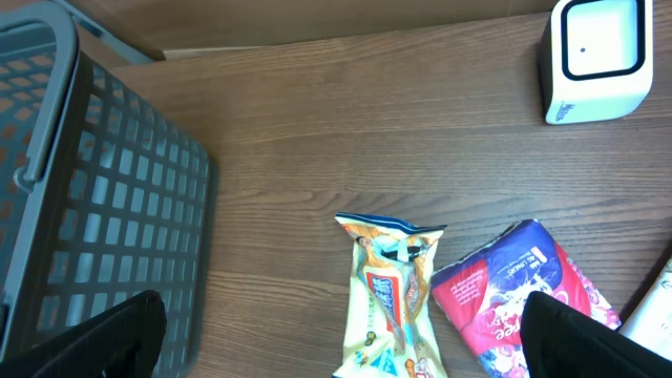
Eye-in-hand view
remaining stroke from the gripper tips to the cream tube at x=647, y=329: 155 mm
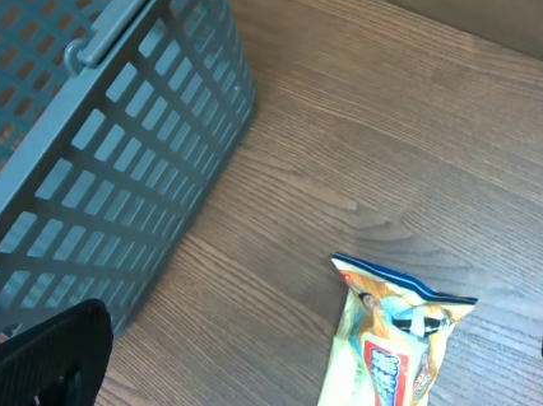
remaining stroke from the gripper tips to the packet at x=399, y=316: 194 mm
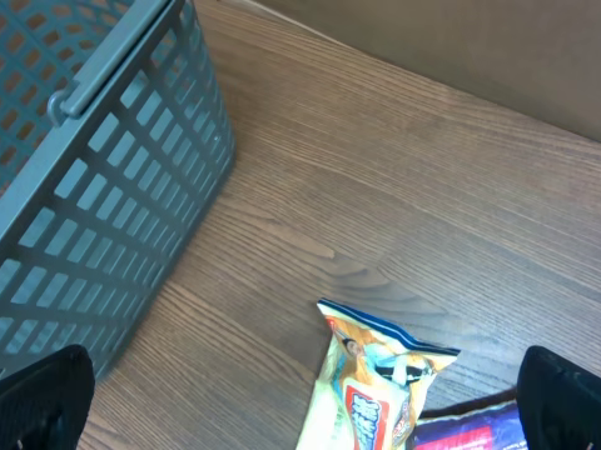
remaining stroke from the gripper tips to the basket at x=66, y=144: 144 mm
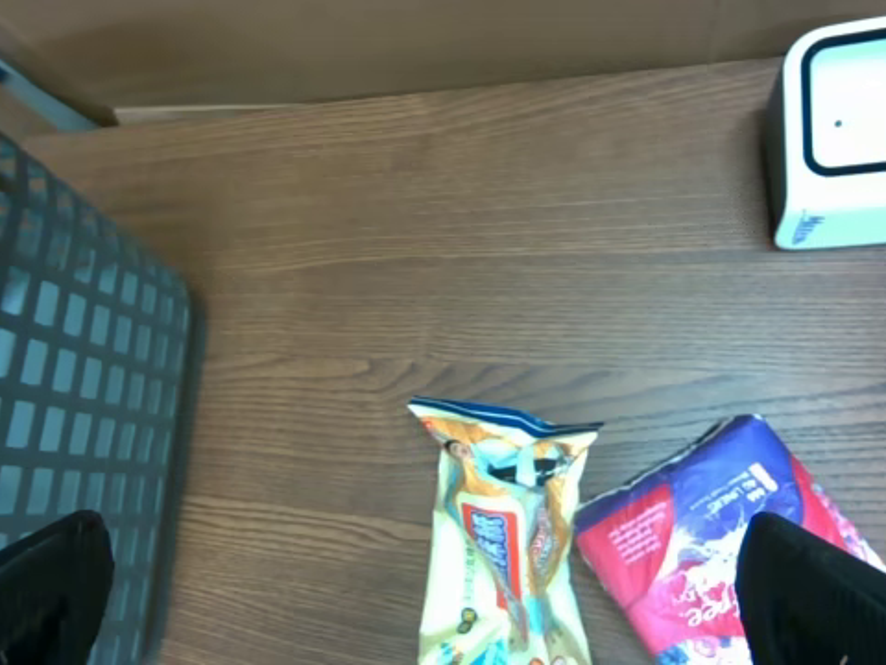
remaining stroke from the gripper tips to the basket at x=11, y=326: 229 mm
